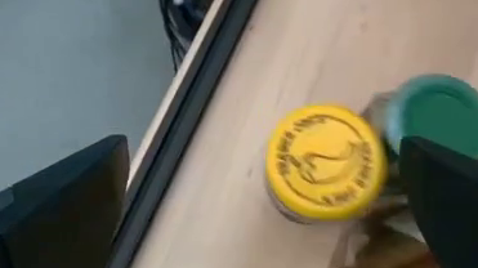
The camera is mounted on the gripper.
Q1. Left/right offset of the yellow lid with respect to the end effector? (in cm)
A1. Right by 2.8 cm

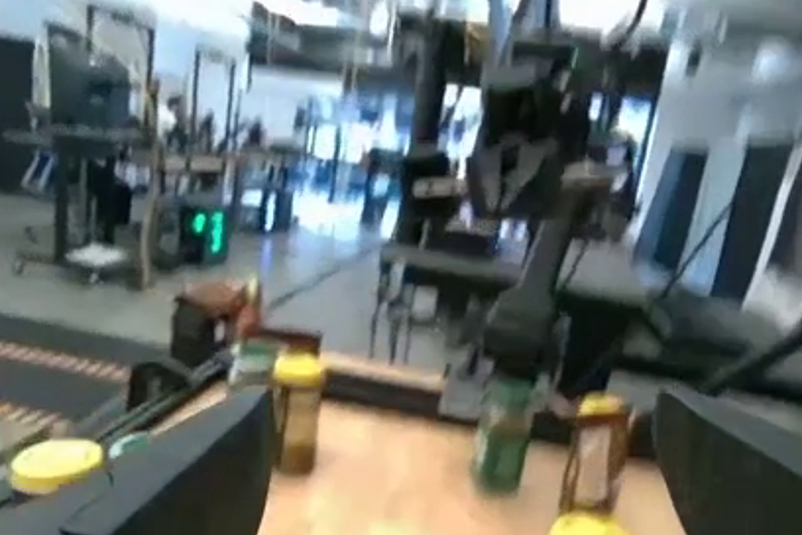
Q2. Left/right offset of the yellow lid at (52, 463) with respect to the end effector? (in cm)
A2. Left by 21.6 cm

